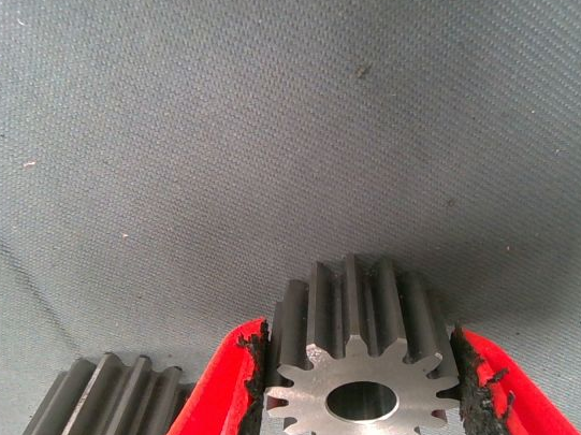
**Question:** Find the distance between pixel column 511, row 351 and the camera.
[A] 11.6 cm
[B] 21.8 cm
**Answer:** [A] 11.6 cm

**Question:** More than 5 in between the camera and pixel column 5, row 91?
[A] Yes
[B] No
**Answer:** [B] No

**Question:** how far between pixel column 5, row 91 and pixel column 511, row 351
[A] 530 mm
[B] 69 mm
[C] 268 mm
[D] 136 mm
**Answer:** [D] 136 mm

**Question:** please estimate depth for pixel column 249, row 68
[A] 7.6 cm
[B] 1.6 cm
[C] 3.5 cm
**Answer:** [A] 7.6 cm

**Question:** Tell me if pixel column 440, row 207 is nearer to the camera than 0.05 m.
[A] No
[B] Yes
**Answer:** [A] No

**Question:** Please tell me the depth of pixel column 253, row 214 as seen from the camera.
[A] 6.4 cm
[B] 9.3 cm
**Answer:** [B] 9.3 cm

